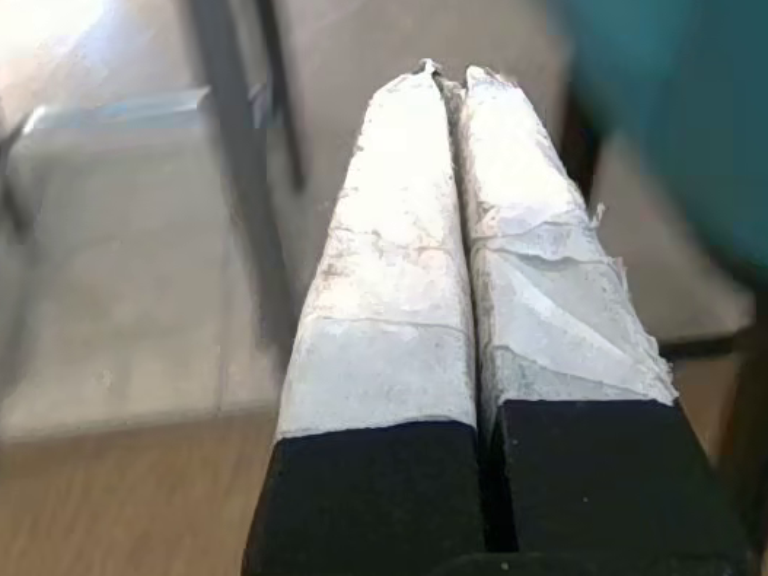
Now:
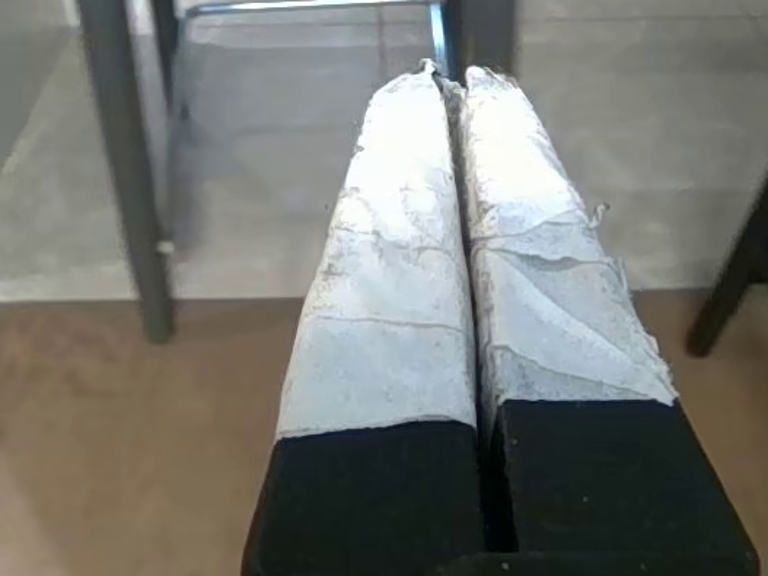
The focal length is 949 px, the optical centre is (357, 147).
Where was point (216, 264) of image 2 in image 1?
[43, 395]
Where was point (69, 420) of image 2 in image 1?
out of view
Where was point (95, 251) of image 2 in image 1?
out of view
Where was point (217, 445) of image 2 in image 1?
out of view
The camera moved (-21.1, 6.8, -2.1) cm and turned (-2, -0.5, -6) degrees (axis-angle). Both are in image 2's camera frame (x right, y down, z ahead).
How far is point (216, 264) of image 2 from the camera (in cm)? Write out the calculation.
In image 1: (43, 395)
Lens distortion: small
Corrected for the turn = (43, 395) rotated by (2, 0.5, 6) degrees = (32, 326)
Parallax in x = 32 - 216 = -184 px
Pixels from centre = 32 - 357 = -325 px
Depth = (focal length * move right - pixels from centre * move ahead) / parallax = (949 * (-21.1) - (-325) * (-2.1)) / (-184) = (-20023.9 - 682.5) / (-184) = -20706.4 / (-184) = 112.5 cm
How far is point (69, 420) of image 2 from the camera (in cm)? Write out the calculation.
In image 1: out of view, so can't triangulate
Depth: about 94.5 cm
